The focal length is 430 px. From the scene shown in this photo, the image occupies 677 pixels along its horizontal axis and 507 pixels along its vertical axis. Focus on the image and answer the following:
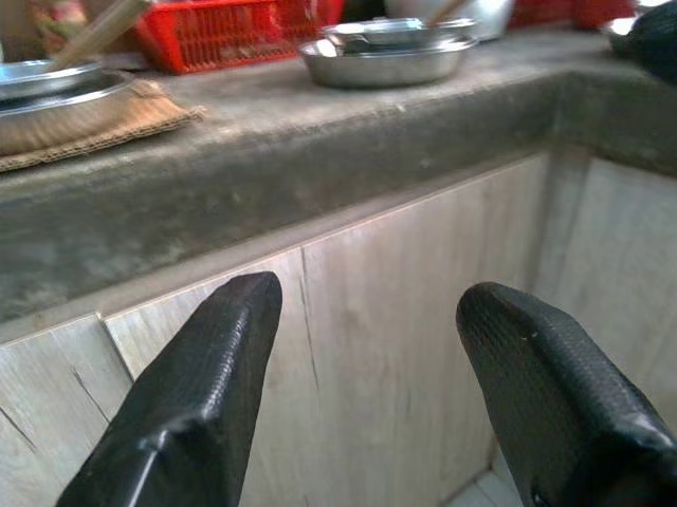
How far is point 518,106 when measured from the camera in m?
0.425

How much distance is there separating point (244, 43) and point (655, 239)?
560 mm

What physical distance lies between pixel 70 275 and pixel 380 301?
0.274 meters

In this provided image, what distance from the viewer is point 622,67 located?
16.97 inches

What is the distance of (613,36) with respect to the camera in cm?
46.4

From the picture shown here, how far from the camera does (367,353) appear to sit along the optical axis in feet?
1.546

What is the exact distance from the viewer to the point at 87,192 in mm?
257

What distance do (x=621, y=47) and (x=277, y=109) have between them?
379mm

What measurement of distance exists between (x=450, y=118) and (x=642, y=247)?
278 millimetres

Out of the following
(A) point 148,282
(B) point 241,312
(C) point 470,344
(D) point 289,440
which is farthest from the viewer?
(D) point 289,440

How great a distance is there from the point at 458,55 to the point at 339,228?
201 millimetres

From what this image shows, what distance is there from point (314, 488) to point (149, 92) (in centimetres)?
49.3

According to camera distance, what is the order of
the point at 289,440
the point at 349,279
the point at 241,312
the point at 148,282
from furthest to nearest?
the point at 289,440
the point at 349,279
the point at 148,282
the point at 241,312

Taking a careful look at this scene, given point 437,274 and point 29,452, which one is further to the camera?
point 437,274

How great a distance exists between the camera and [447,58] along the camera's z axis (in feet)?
1.302

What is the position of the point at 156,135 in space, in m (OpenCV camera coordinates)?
(-0.133, -0.085, 0.311)

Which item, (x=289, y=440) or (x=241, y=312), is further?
(x=289, y=440)

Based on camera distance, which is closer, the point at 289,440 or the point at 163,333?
the point at 163,333

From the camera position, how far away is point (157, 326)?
32.0cm

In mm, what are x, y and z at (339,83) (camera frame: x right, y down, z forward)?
(-2, -166, 421)

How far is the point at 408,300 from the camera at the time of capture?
46.8cm

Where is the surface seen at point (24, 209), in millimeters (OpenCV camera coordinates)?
(-180, -25, 245)

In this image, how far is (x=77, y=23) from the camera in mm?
592
